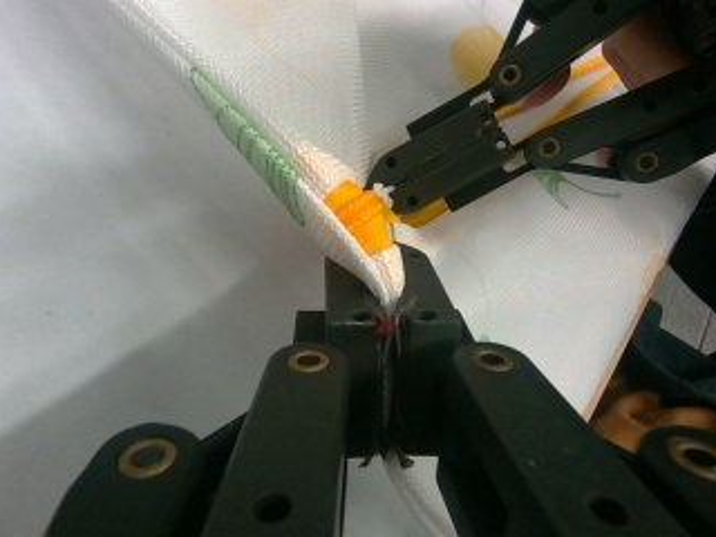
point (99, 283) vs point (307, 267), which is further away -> point (307, 267)
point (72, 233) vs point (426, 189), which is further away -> point (426, 189)
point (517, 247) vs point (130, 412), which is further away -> point (517, 247)
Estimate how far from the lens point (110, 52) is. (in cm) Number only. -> 15.0
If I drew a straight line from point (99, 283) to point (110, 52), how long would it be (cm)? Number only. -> 7.7
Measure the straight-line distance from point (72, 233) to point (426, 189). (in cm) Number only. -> 11.2
